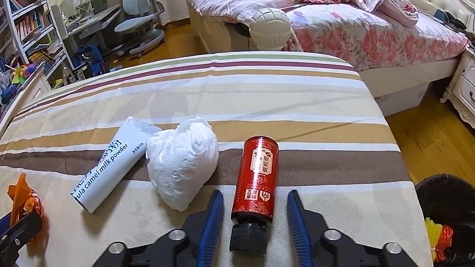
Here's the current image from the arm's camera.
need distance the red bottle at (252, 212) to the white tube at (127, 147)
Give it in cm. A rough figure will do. 11
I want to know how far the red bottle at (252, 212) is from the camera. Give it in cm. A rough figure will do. 10
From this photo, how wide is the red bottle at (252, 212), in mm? 22
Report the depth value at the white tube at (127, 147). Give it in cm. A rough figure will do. 14
